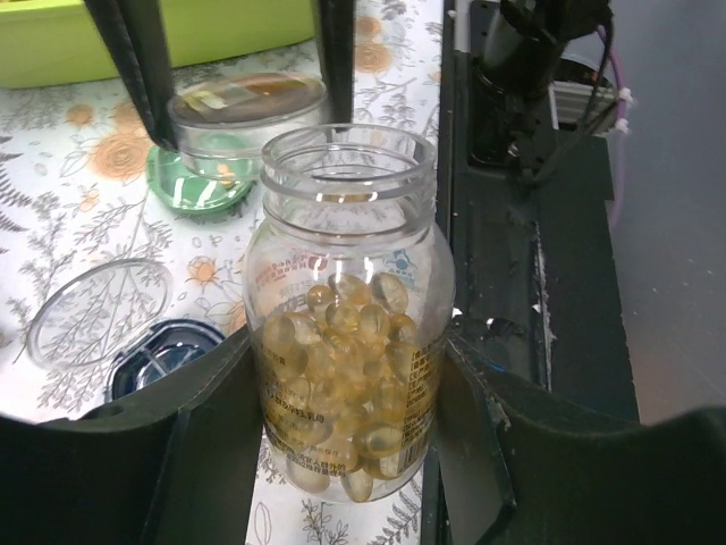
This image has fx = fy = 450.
Is the camera more than 4 cm away from the surface at 335,66? (yes/no)
=> Yes.
Is the camera more than 79 cm away from the surface at 686,125? (yes/no)
=> No.
Is the camera more than 20 cm away from the surface at 718,278? (yes/no)
=> Yes.
Is the camera more than 51 cm away from the surface at 33,290? (yes/no)
=> No.
Is the camera more than 18 cm away from the surface at 102,349? (yes/no)
=> Yes.
